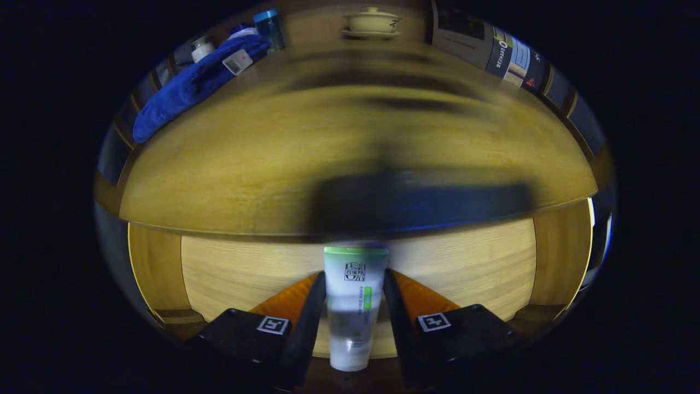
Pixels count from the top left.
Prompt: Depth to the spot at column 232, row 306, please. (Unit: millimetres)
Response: 136

